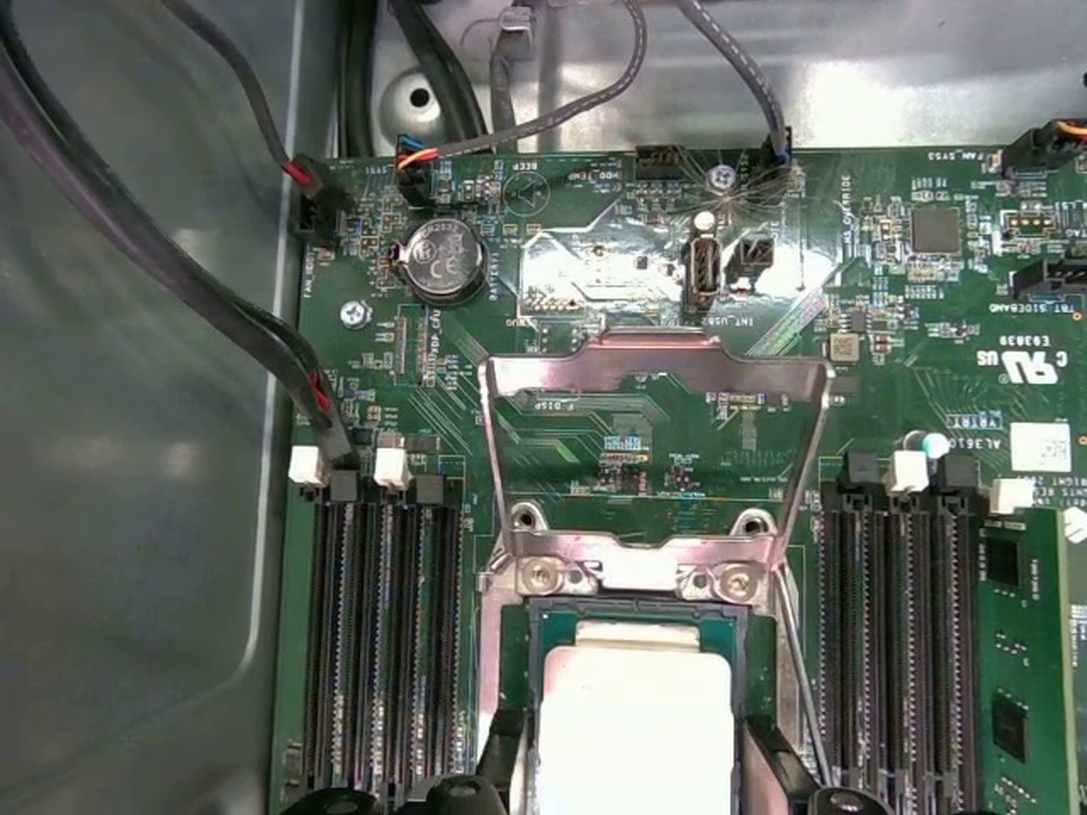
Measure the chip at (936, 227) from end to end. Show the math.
Real size ≈ 1.2 cm
Edge pixels: (936, 207), (936, 253)
Apparent size = 253 − 207 = 46 px
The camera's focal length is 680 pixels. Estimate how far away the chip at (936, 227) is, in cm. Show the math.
Distance from the camera = focal length × real size ÷ apparent size = 680 × 1.2 ÷ 46 = 17.7 cm
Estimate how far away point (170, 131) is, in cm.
13.1
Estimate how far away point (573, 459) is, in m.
0.168
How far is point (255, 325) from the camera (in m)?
0.121
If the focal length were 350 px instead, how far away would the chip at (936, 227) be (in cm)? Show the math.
Distance from the camera = focal length × real size ÷ apparent size = 350 × 1.2 ÷ 46 = 9.1 cm
